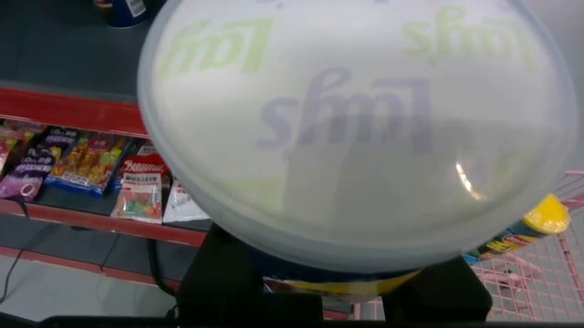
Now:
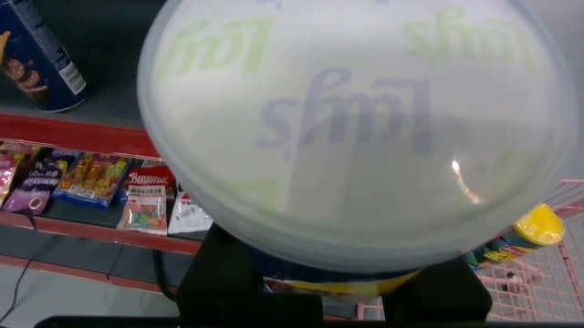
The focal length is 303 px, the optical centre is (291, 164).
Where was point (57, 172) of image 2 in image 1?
[51, 159]
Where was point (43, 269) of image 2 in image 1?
[35, 259]
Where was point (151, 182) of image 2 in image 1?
[146, 170]
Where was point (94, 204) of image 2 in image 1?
[88, 191]
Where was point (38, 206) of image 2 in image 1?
[30, 192]
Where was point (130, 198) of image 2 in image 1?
[124, 185]
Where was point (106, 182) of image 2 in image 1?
[100, 169]
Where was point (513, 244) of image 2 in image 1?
[517, 233]
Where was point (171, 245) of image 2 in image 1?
[166, 234]
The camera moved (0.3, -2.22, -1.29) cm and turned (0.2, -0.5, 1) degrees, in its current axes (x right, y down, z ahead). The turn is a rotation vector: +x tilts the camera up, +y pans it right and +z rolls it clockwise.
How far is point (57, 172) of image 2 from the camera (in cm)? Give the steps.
In image 1: (51, 159)
Lens distortion: small
With the camera's turn undone = (51, 159) rotated by (-0.2, 0.5, -1) degrees = (55, 164)
Shift in y = 164 − 172 = -8 px, too small to triangulate
Depth ≈ 81.7 cm
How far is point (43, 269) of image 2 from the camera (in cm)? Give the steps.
In image 1: (35, 259)
Lens distortion: small
With the camera's turn undone = (35, 259) rotated by (-0.2, 0.5, -1) degrees = (41, 264)
Shift in y = 264 − 269 = -5 px, too small to triangulate
Depth ≈ 112.3 cm
